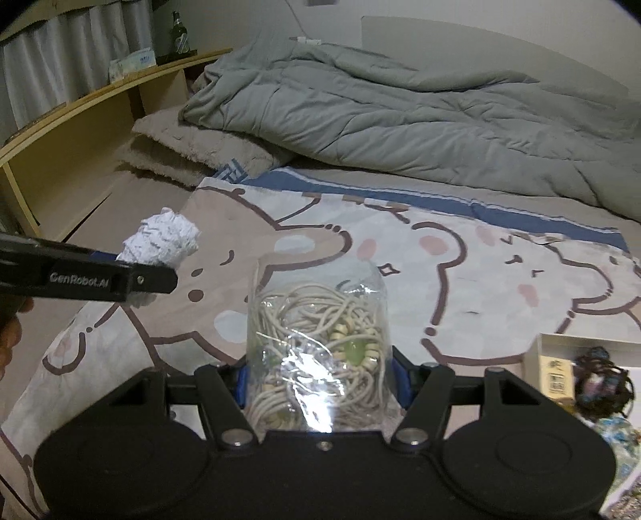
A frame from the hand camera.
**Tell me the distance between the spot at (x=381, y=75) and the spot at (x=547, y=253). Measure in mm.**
697mm

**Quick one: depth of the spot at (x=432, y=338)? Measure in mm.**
332mm

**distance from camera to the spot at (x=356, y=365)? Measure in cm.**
11.1cm

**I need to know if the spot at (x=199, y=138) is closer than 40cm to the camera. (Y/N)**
N

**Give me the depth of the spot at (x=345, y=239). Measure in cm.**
46.3cm

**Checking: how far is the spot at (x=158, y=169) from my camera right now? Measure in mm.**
670mm

